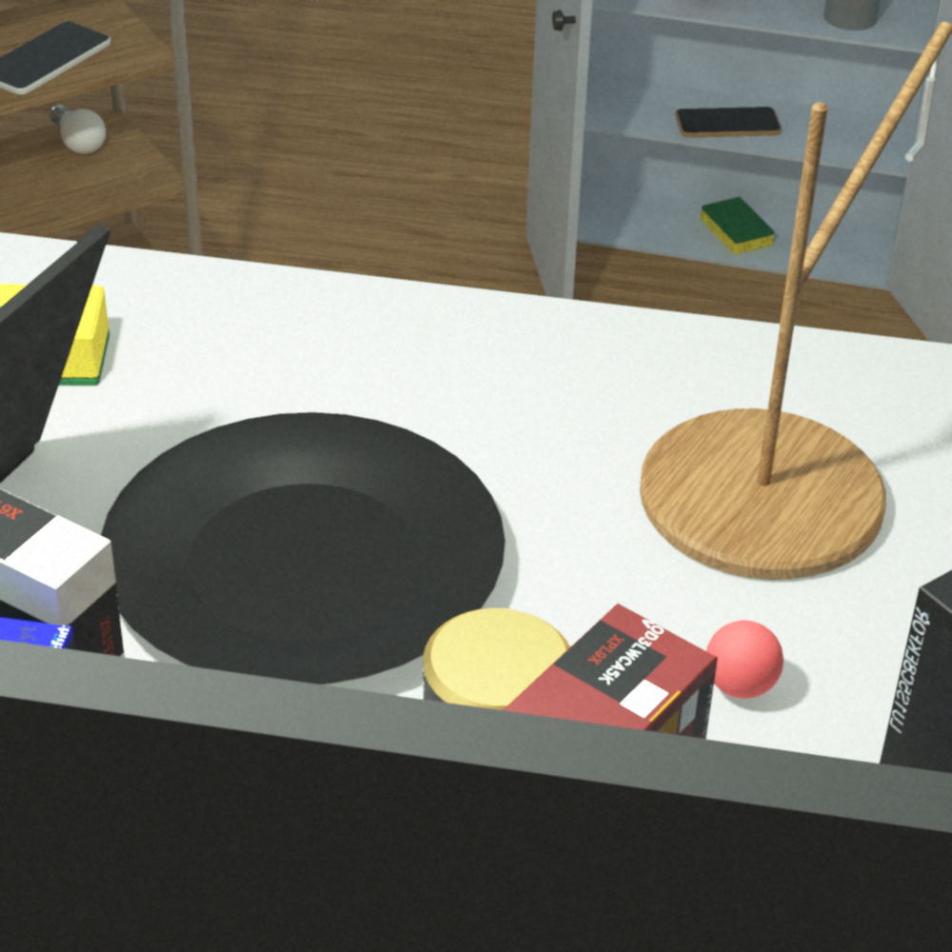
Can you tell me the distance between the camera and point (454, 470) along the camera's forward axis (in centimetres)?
123.7

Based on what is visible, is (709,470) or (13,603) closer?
(13,603)

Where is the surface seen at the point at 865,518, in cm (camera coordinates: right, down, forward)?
(23.3, 2.5, 121.9)

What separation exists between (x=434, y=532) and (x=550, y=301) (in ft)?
0.849

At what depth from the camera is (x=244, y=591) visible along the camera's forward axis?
1173 mm

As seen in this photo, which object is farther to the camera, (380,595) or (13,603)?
(380,595)

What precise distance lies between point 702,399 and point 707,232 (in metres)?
1.874

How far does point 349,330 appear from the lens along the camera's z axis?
4.503ft

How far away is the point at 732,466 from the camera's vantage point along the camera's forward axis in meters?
1.253

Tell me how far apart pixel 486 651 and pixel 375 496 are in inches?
10.40

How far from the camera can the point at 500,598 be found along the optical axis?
1180 mm

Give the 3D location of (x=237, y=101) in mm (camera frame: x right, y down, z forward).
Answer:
(-401, -630, 3437)

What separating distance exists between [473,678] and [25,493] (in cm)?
38.6

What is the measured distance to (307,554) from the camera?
1.198 m

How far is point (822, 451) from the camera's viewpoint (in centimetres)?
126.5

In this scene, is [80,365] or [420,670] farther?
[80,365]

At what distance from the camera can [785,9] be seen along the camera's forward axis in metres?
2.884
